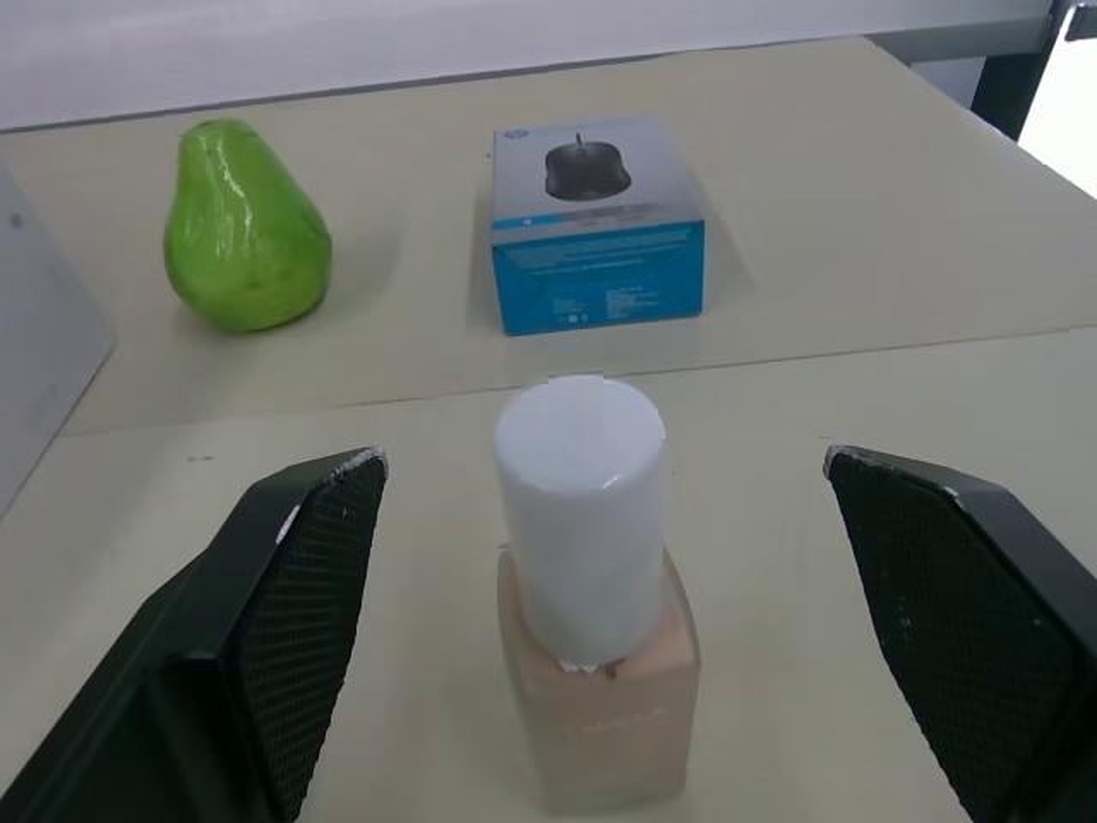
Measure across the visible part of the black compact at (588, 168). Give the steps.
Real size ≈ 3.3 cm
Edge pixels: (547, 168), (624, 168)
Apparent size = 624 − 547 = 77 px
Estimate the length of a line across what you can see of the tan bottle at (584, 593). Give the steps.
Real size ≈ 3.2 cm
Edge pixels: (500, 607), (677, 579)
Apparent size = √((677 − 500)² + (607 − 579)²) = 179 px
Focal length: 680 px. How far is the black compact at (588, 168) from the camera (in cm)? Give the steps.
Depth = focal length × real size / apparent size = 680 × 3.3 / 77 = 29.1 cm
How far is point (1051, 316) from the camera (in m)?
0.264
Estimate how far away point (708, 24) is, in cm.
59.0
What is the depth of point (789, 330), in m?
0.275
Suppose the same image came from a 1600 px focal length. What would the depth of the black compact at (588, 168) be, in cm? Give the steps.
Depth = focal length × real size / apparent size = 1600 × 3.3 / 77 = 68.6 cm
